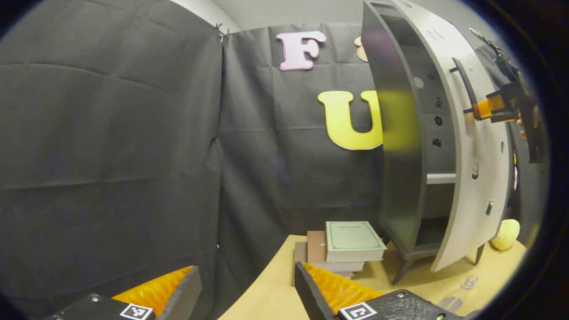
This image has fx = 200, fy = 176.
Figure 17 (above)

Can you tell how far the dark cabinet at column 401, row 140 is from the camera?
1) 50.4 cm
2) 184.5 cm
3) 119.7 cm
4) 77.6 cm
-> 1)
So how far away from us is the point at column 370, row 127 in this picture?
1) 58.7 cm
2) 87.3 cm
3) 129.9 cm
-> 2)
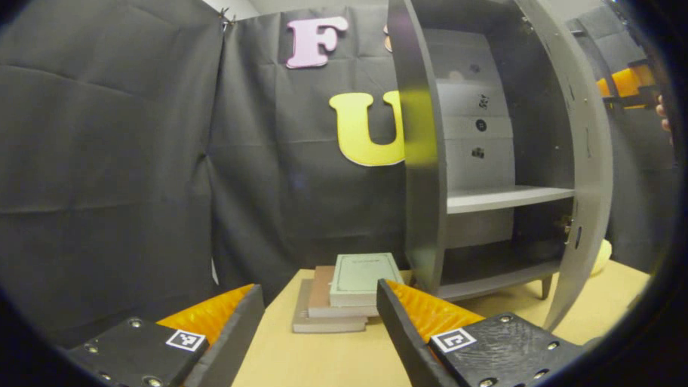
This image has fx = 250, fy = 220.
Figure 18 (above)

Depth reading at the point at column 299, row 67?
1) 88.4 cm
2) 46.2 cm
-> 1)
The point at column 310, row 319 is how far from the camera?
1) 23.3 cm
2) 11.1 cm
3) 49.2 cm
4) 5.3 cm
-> 3)
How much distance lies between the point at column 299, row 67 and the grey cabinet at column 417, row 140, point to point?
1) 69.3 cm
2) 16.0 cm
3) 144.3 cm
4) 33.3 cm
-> 1)
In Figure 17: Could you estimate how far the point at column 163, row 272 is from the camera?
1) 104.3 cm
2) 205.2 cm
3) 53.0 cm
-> 3)
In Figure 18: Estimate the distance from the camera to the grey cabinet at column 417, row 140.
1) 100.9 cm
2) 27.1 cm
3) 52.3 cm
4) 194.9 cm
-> 3)
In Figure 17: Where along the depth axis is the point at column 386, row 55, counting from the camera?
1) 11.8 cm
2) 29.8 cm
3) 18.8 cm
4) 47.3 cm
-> 4)
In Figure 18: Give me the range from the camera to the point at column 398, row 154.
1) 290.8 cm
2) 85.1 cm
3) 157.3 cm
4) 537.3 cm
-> 2)
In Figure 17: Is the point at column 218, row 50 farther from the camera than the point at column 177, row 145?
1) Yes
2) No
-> 1)
